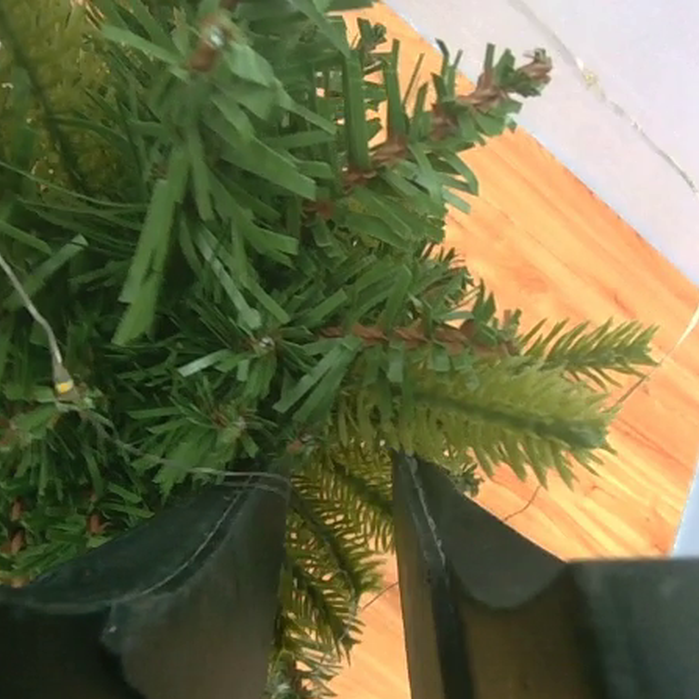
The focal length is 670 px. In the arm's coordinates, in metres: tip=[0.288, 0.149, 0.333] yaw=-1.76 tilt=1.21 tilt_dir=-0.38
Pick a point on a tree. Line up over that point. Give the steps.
Tree: at (196, 157)
Going straight down, the gripper lands at: (340, 452)
Offset right in the picture ≈ -0.043 m
Offset up in the picture ≈ 0.039 m
Picture right, in the arm's axes = (cos(yaw), sin(yaw)) = (cos(-1.76), sin(-1.76)) = (-0.188, -0.982)
Picture up, in the arm's axes = (-sin(yaw), cos(yaw)) = (0.982, -0.188)
Move = offset right × picture right + offset up × picture up = -0.043 × (-0.188, -0.982) + 0.039 × (0.982, -0.188) = (0.046, 0.035) m
Target = tip + move = (0.288, 0.149) + (0.046, 0.035) = (0.334, 0.184) m
Distance to move = √(0.046² + 0.035²) = 0.058 m
Lined up before moving (within 0.02 m)? 0.058 ≥ 0.02, so no
